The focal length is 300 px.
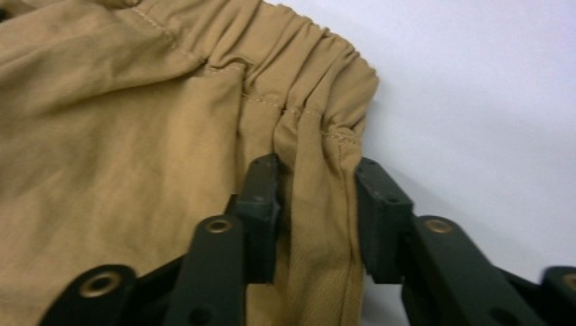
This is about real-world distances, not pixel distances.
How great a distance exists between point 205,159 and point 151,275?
0.05m

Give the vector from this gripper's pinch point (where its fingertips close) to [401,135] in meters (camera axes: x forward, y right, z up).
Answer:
(0.007, 0.037, 0.018)

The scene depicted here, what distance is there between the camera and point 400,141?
0.12 metres

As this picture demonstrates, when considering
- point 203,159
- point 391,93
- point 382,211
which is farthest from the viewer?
point 391,93

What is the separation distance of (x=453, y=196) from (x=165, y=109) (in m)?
0.12

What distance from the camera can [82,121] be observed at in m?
0.11

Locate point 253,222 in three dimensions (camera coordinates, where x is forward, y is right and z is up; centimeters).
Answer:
(7.3, -0.8, -1.5)

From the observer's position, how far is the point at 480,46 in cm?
12.8

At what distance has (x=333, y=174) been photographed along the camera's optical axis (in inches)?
3.70

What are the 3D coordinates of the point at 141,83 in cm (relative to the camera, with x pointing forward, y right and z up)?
(12.2, -6.0, 3.3)

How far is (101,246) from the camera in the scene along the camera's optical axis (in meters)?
0.10

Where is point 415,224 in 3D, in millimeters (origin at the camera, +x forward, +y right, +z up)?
(69, 30, -15)

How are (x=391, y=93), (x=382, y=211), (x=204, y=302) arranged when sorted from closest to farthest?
1. (x=204, y=302)
2. (x=382, y=211)
3. (x=391, y=93)

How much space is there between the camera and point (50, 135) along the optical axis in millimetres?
110

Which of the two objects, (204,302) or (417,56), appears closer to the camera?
(204,302)

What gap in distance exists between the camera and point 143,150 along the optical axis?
0.11m

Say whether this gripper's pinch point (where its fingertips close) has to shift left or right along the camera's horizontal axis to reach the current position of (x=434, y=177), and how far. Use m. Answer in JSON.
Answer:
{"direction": "right", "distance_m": 0.048}

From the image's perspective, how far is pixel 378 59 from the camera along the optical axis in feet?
0.43

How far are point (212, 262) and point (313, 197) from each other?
3.9cm

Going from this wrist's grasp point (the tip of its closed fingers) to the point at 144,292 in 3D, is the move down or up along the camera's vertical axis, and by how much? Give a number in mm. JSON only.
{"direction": "down", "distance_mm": 20}

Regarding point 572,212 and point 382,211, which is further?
point 572,212

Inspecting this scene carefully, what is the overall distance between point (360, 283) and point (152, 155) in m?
0.08

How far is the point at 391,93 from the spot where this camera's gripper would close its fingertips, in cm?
5.2

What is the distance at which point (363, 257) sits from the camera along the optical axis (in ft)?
0.27

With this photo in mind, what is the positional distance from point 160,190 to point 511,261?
0.414 ft

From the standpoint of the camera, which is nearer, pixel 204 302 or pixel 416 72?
pixel 204 302

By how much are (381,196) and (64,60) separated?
0.444 feet
